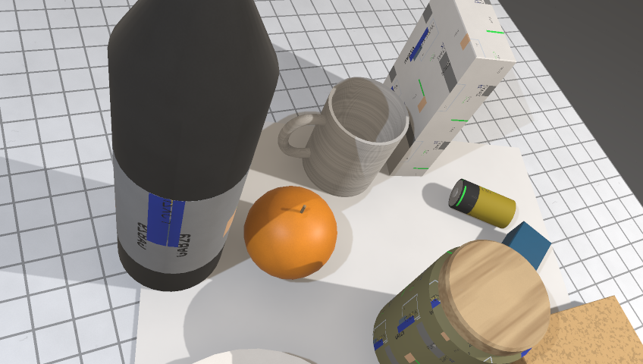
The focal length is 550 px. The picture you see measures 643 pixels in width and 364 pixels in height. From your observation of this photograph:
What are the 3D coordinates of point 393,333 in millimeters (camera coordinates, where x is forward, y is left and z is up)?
(437, -57, -121)

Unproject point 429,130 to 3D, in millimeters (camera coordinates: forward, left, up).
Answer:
(517, -103, 49)

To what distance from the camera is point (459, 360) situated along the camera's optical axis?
1.250 feet

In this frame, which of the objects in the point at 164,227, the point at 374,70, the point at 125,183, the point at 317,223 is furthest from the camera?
the point at 374,70

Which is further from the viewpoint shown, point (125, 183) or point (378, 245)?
point (378, 245)

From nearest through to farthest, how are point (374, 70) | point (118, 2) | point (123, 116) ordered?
1. point (123, 116)
2. point (118, 2)
3. point (374, 70)

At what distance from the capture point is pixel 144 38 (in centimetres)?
25.0

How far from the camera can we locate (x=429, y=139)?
1.744 ft

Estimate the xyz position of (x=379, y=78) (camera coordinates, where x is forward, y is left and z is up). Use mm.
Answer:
(662, -70, 126)

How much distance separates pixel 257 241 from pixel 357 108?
186mm

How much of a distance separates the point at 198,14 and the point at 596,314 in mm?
478

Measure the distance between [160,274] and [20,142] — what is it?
19.1 cm

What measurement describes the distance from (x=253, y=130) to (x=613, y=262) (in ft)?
1.63

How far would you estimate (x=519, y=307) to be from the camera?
0.38m

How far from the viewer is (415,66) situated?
0.53 metres

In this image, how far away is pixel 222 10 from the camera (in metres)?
0.24

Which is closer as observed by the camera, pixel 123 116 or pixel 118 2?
pixel 123 116

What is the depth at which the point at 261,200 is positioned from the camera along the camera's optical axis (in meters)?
0.46

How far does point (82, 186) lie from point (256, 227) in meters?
0.17

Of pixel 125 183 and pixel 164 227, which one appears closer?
pixel 125 183

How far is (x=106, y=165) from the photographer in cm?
49.9

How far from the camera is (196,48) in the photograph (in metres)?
0.25

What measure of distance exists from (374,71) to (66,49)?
1.122 feet
